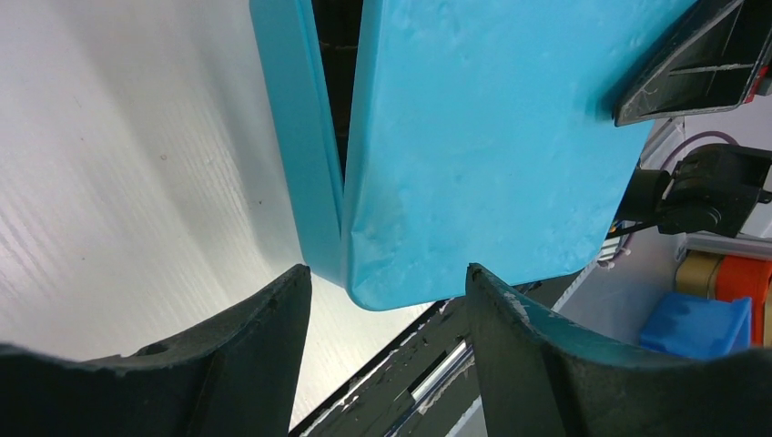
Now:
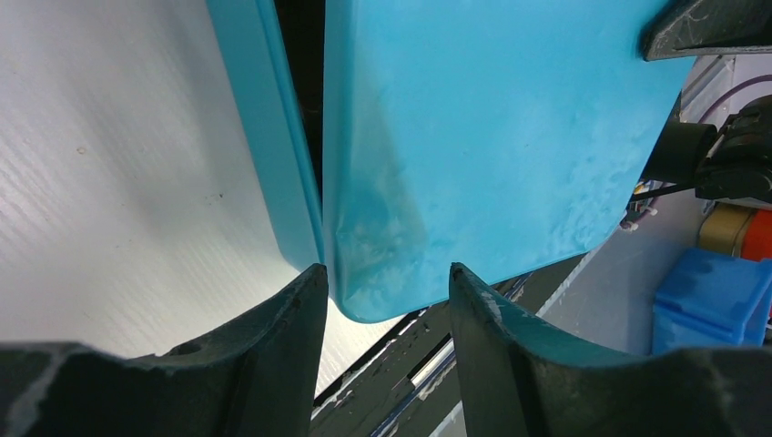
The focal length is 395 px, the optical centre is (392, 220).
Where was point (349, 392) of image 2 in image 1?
[355, 398]
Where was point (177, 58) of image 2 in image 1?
[237, 95]
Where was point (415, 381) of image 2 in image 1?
[415, 395]
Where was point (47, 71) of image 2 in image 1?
[150, 99]
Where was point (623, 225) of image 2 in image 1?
[600, 263]
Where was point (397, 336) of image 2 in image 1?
[399, 347]
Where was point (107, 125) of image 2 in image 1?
[184, 140]
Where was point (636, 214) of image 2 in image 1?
[612, 254]
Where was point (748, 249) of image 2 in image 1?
[721, 292]
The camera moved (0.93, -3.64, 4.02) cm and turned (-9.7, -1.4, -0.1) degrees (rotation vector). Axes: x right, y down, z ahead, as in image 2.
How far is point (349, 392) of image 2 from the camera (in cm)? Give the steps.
Match in image 1: (355, 398)
Lens distortion: small
Corrected for the turn = (355, 398) rotated by (9.7, 1.4, 0.1) degrees = (366, 322)
Shift in y = 322 − 392 = -70 px
Pixels from centre = 322 − 220 = 102 px
Depth = (focal length × move down − pixels from centre × move ahead) ÷ shift = (395 × (-3.64) − 102 × 4.02) ÷ (-70) = (-1437.8 − 410.04) ÷ (-70) = -1847.84 ÷ (-70) = 26.4 cm
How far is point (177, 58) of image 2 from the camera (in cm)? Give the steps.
Match in image 1: (237, 95)
Lens distortion: small
Corrected for the turn = (237, 95) rotated by (9.7, 1.4, 0.1) degrees = (238, 18)
Shift in x = 238 − 177 = 61 px
Pixels from centre = 238 − 392 = -154 px
Depth = (focal length × move right − pixels from centre × move ahead) ÷ shift = (395 × 0.93 − (-154) × 4.02) ÷ 61 = (367.35 − (-619.08)) ÷ 61 = 986.43 ÷ 61 = 16.2 cm
